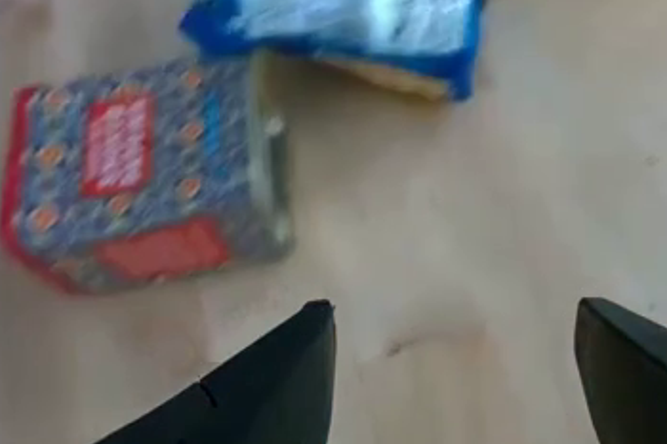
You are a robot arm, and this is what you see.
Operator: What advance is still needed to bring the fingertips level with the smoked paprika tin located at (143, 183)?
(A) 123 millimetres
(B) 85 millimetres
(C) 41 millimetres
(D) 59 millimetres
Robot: B
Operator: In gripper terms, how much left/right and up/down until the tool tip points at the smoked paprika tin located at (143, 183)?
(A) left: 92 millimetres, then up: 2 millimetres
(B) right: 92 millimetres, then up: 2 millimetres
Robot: A
